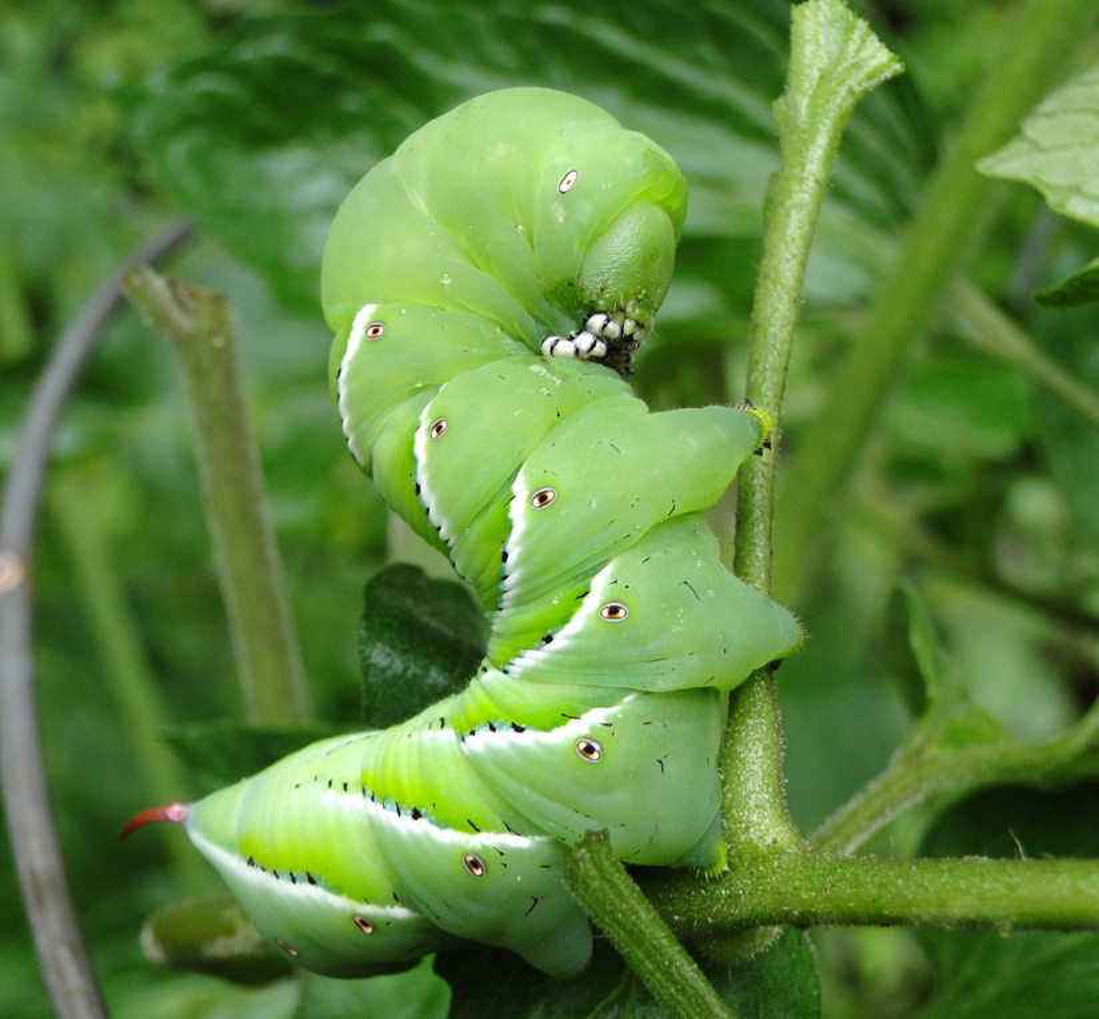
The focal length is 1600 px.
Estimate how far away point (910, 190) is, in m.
0.163
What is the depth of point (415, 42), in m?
0.158
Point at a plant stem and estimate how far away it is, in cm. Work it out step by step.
Pixel: (231, 494)
Edge pixels: (175, 282), (287, 722)
Apparent span = √((287 - 175)² + (722 - 282)²) = 454 px
Physical span ≈ 3.6 cm
Depth = focal length · physical span / apparent span = 1600 · 3.6 / 454 = 12.7 cm
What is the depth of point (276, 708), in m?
0.136
